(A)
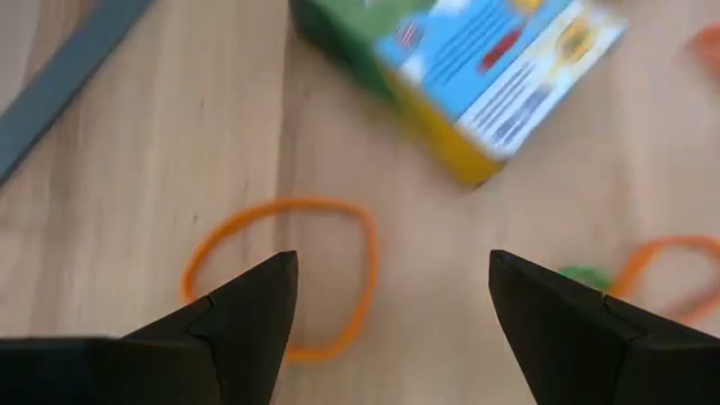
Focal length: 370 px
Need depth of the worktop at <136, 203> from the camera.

approximately 126 millimeters

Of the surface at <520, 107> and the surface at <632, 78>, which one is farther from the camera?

the surface at <632, 78>

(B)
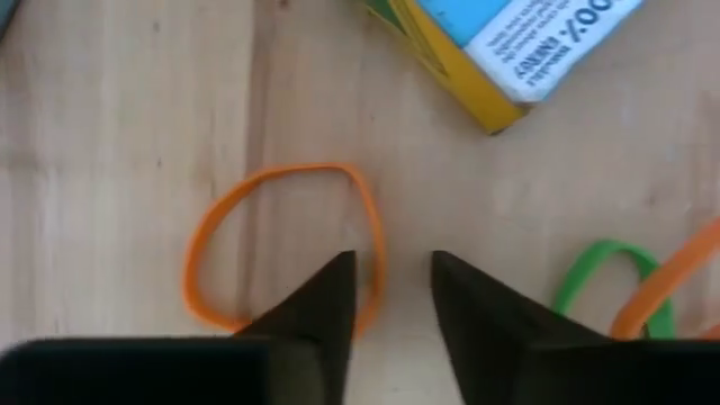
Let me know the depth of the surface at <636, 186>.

approximately 103 millimeters

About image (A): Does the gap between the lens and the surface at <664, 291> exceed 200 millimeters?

no

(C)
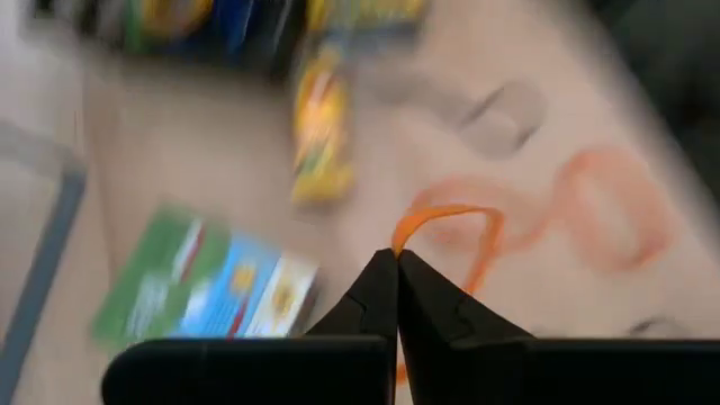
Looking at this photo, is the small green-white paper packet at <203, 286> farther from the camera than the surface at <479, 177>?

no

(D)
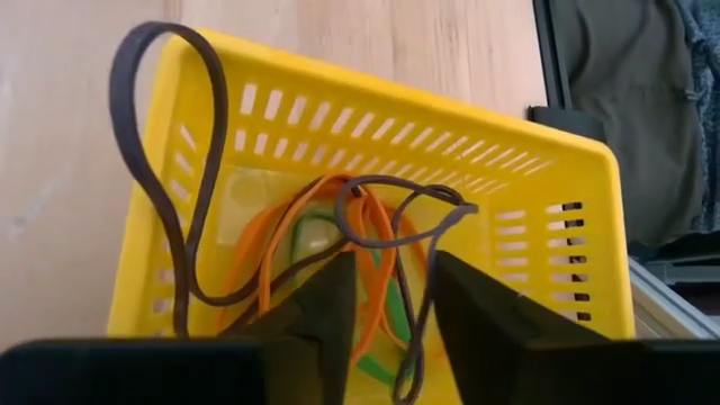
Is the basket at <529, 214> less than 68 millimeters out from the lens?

no

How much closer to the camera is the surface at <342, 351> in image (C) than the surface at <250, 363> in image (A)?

38 millimeters

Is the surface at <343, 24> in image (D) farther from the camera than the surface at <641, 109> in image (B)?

yes

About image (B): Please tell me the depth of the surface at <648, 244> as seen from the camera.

approximately 104 millimeters

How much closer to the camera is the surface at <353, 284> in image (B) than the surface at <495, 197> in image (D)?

75 millimeters

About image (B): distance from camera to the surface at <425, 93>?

approximately 106 millimeters

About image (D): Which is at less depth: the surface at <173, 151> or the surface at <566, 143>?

the surface at <173, 151>

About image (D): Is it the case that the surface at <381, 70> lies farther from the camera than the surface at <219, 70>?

yes

